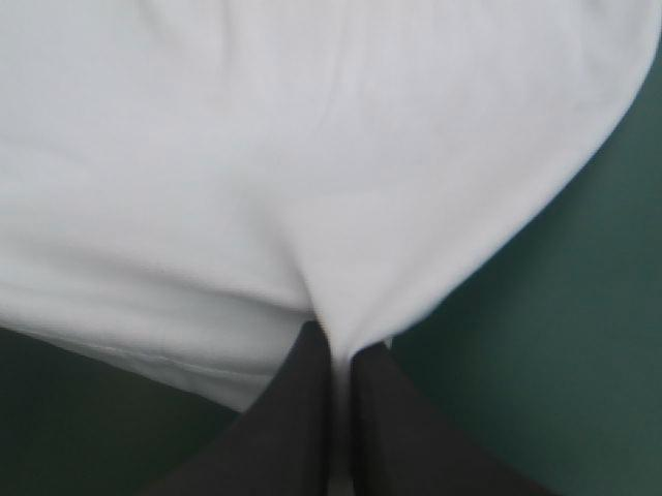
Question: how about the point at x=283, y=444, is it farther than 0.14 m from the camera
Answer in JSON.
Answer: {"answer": false}

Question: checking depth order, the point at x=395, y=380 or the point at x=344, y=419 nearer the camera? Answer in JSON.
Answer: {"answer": "point at x=395, y=380"}

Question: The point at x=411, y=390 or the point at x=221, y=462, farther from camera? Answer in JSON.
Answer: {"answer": "point at x=411, y=390"}

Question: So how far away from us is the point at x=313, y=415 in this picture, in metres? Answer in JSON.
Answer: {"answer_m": 0.082}

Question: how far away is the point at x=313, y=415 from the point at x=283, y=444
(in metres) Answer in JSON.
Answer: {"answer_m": 0.011}

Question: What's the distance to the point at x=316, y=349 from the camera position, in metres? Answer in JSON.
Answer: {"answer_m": 0.102}

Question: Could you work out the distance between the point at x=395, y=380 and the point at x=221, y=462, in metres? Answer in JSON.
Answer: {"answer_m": 0.035}

